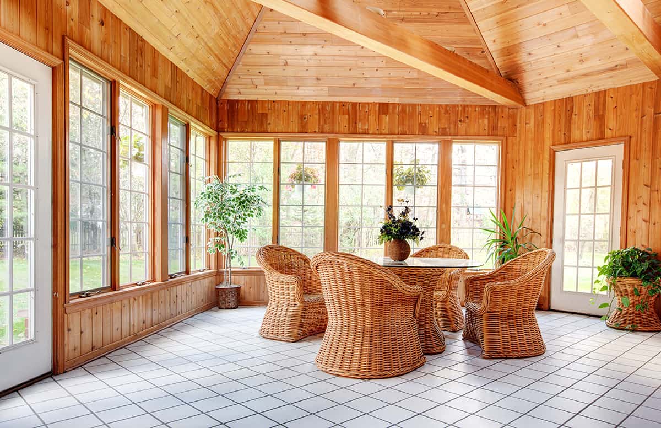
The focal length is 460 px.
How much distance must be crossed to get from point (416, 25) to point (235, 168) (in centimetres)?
303

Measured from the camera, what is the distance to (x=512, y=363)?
12.0 ft

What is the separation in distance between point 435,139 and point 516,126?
3.78 ft

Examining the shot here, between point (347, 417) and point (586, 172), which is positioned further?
point (586, 172)

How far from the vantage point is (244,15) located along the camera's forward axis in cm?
542

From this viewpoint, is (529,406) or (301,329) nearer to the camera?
(529,406)

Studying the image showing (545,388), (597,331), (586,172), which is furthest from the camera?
(586,172)

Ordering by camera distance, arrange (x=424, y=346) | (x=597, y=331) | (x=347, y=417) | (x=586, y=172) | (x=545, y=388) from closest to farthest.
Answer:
(x=347, y=417), (x=545, y=388), (x=424, y=346), (x=597, y=331), (x=586, y=172)

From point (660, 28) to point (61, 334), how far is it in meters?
5.78

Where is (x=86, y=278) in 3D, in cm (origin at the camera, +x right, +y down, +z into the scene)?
(-194, 51, 367)

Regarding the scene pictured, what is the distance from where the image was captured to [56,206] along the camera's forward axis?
3.21m

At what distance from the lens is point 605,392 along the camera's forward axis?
3.06 m

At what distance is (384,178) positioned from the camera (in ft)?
21.2

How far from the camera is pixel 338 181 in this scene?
6.43 meters

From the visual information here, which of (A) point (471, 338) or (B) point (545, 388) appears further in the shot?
(A) point (471, 338)

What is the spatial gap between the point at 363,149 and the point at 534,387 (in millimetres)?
4052

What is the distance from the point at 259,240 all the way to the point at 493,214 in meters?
3.24

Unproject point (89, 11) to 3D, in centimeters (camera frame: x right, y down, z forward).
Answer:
(-184, -155, 354)

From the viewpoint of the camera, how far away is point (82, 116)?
12.0ft

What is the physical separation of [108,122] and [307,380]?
2716mm

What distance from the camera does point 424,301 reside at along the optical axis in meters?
4.09

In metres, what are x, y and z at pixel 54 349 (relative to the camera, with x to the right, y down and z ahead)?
(-1.91, 0.94, 3.21)

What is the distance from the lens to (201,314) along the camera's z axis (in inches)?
222
